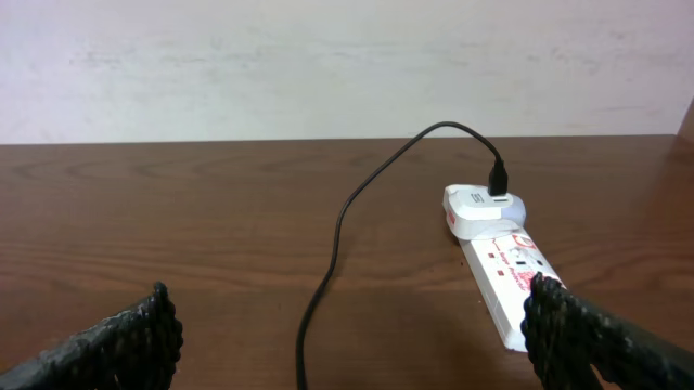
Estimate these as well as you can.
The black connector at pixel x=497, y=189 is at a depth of 33.8cm.
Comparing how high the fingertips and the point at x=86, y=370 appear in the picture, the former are higher.
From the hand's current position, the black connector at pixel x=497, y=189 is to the right.
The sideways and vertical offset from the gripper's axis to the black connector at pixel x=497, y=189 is 14.6cm to the right and 6.5cm down.
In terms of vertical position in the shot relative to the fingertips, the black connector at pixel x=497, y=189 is further up.
